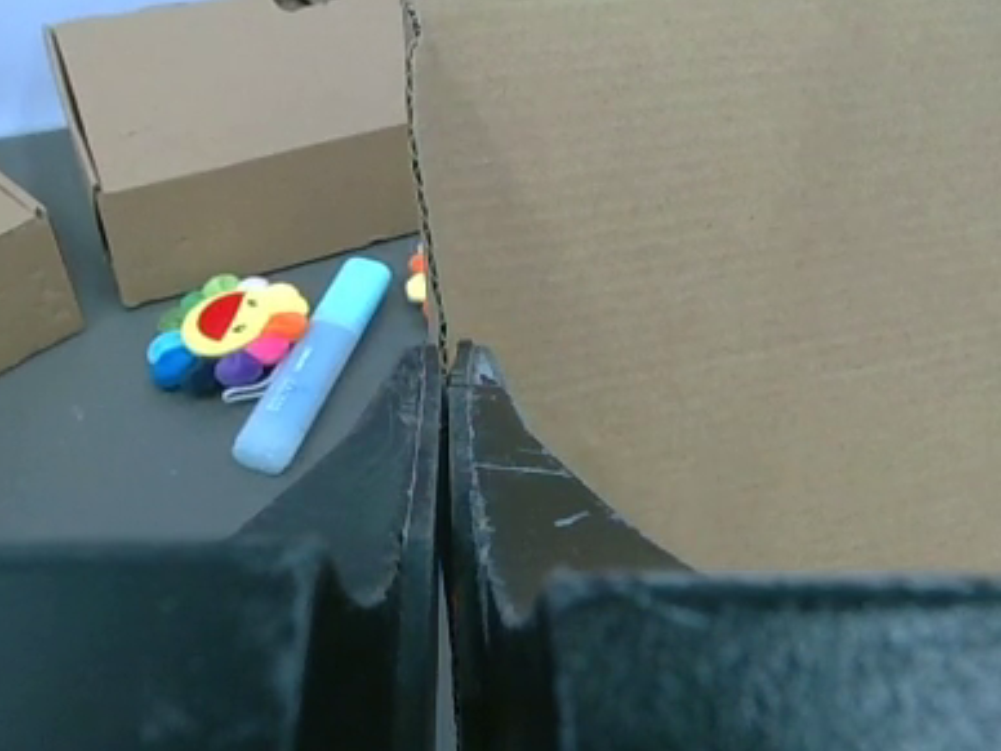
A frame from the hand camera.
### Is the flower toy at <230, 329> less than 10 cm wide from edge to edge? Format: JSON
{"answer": true}

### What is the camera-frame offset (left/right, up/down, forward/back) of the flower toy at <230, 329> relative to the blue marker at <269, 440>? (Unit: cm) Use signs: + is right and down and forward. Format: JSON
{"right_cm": -2.3, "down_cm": -3.9, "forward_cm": 4.1}

